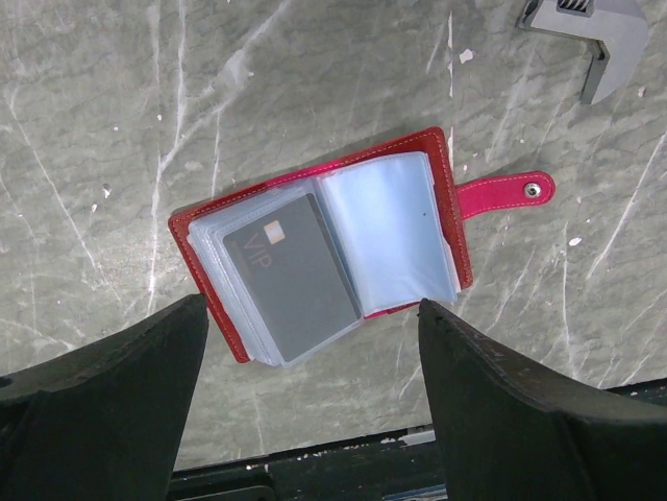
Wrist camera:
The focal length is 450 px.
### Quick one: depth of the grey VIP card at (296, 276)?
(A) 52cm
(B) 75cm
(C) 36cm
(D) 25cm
D

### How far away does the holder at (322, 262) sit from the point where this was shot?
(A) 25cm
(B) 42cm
A

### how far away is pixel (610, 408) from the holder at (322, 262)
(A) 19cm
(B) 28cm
A

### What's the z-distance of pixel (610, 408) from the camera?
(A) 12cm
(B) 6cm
B

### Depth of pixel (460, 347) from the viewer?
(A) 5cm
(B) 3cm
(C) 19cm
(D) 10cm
D

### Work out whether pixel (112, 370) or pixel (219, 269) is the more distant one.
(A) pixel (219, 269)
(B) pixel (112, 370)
A

